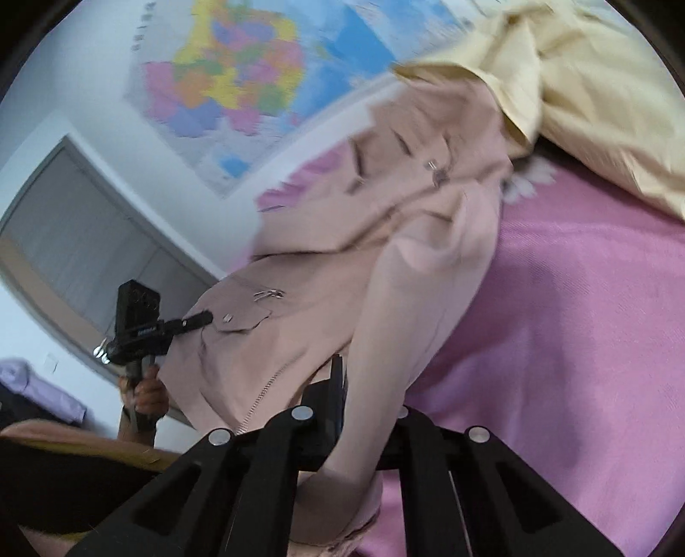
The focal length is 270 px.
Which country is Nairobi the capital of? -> Kenya
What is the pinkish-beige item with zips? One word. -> Jacket
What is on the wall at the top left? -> It is a colourful map.
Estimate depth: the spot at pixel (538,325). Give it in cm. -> 12.4 centimetres
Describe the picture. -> A black gripper holds a pinkish-beige garment with zips over a pink cloth, while a hand at the left holds another black gripper device, with a map on the wall behind.
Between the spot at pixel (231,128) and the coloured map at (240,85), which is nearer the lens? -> The coloured map at (240,85)
